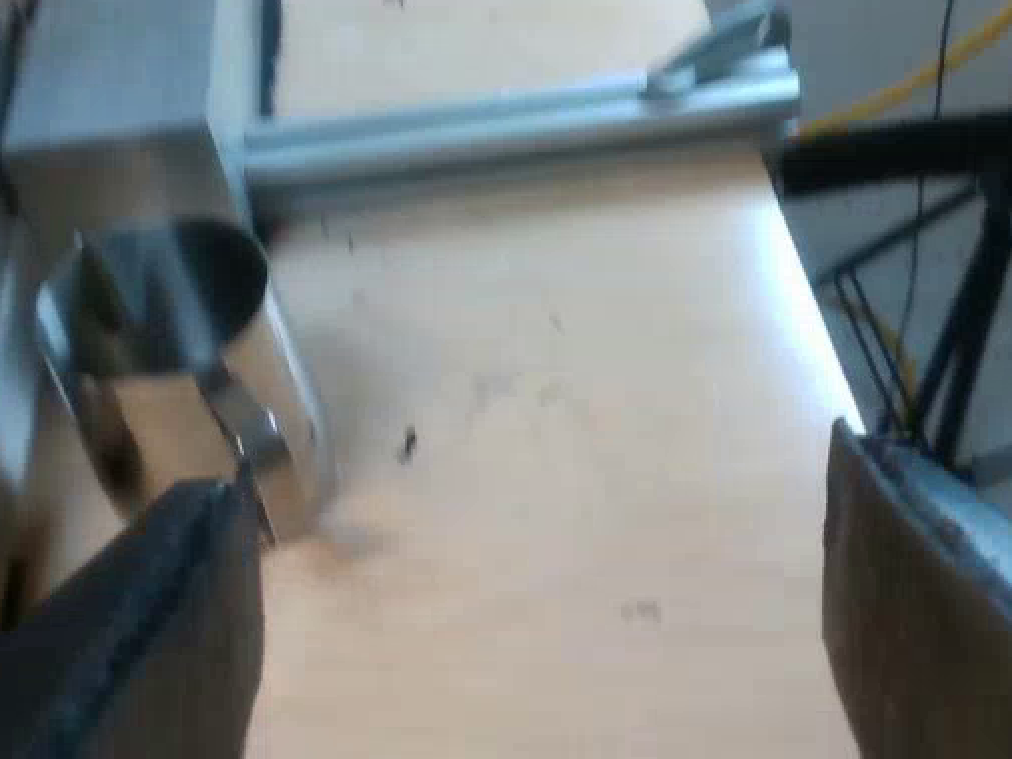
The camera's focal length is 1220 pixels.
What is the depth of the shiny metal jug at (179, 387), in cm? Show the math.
True span: about 6.9 cm
Edge pixels: (78, 423), (295, 348)
Span in pixels = sqrt((295 - 78)^2 + (423 - 348)^2) = 230 px
Depth = focal length * true span / span in pixels = 1220 * 6.9 / 230 = 36.6 cm
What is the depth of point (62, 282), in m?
0.387
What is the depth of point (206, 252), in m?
0.404
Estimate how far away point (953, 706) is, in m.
0.090
